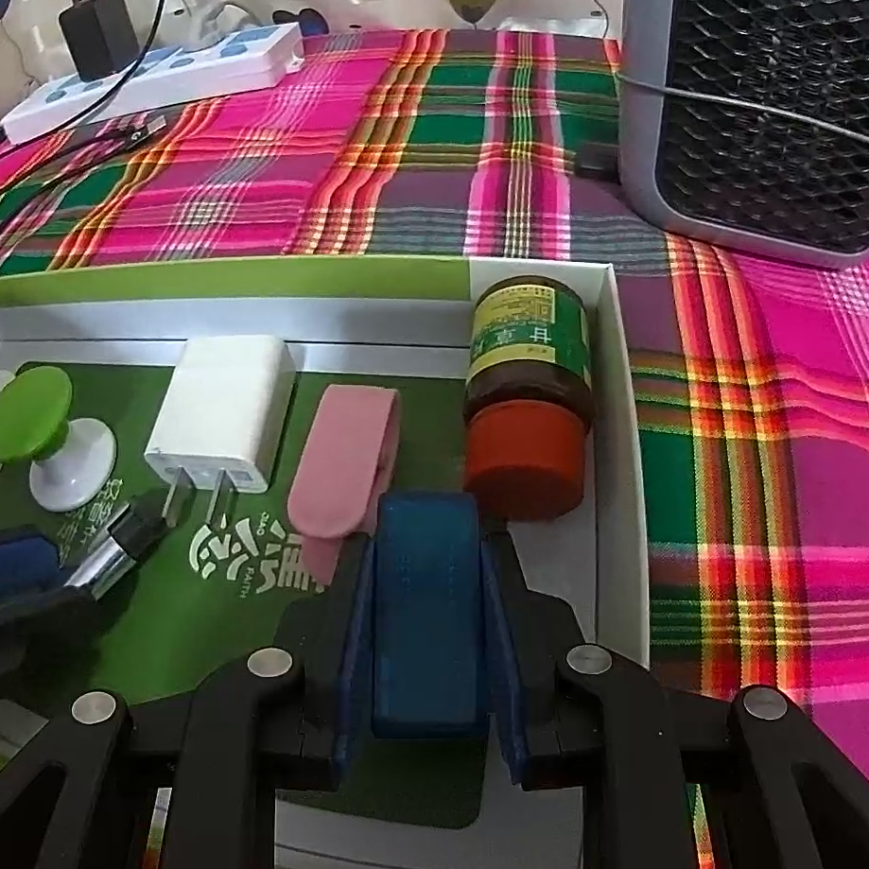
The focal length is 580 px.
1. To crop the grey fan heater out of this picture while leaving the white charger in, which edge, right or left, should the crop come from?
right
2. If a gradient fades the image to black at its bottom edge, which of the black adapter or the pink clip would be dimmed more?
the pink clip
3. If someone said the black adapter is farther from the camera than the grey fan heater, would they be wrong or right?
right
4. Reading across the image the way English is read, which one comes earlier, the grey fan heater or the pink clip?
the pink clip
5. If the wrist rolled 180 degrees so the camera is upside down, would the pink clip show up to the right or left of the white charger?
left
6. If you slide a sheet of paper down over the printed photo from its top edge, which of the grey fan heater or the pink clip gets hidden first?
the grey fan heater
